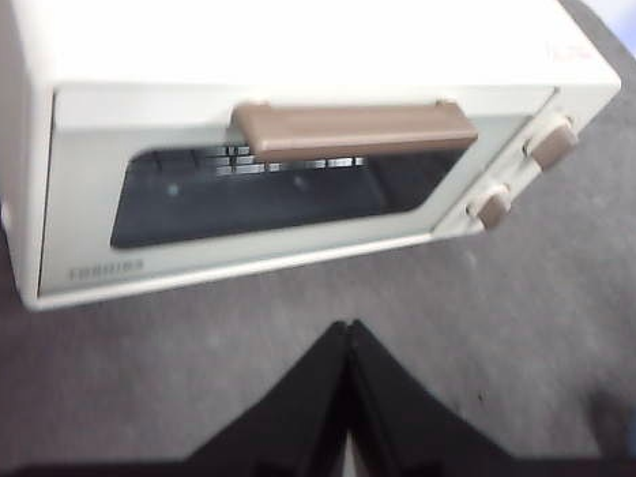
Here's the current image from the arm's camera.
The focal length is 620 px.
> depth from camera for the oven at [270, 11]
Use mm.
308 millimeters
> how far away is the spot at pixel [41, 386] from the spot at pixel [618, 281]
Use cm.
52.8 centimeters
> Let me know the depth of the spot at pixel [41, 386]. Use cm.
36.8 centimeters
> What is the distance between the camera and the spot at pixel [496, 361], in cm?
50.2 centimeters
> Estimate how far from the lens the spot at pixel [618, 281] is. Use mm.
618 millimeters
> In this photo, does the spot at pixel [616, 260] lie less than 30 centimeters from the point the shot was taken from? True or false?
False
